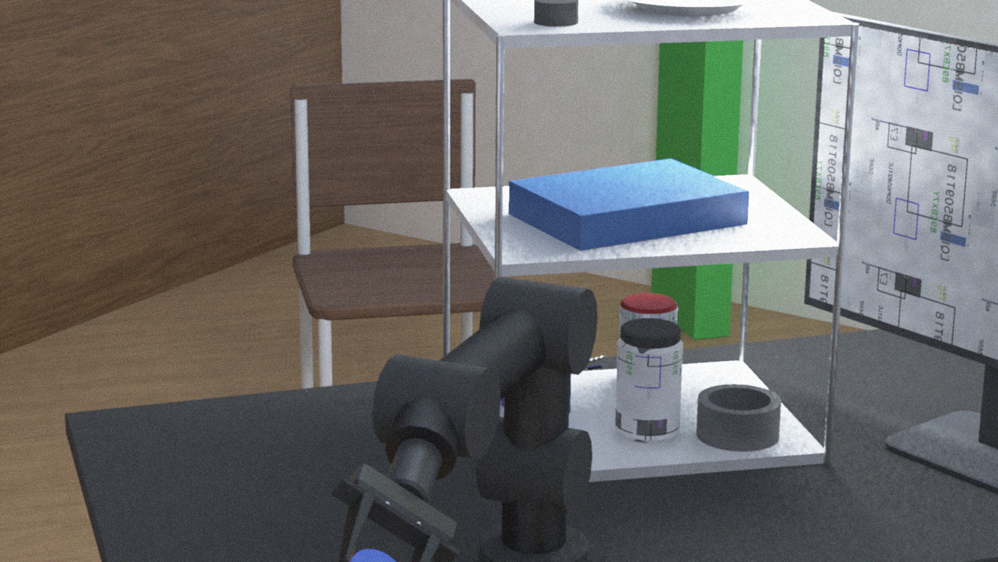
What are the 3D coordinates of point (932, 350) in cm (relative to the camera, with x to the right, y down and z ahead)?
(60.0, 9.6, 274.8)

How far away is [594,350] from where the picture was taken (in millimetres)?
5293

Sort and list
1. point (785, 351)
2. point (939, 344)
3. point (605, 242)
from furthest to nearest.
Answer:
point (785, 351)
point (939, 344)
point (605, 242)

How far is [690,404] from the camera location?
251.0cm

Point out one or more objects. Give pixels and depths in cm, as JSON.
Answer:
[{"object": "box", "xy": [627, 204], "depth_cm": 229.1}, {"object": "jar", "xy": [649, 380], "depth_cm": 235.9}]

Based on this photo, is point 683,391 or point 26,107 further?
point 26,107

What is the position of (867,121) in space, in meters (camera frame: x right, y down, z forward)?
(0.452, -0.196, 2.436)

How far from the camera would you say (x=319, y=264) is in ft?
14.680

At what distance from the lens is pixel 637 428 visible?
2381mm

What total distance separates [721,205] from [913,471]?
1.279 ft

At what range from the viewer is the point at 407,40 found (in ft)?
19.956

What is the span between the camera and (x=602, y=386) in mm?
2569

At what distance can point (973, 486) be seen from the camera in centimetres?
231.1

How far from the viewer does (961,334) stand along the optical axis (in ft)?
7.832

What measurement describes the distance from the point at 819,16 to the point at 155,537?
941 mm

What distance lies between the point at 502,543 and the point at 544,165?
389.9 centimetres

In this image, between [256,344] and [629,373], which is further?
[256,344]

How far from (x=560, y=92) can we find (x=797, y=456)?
11.647 ft
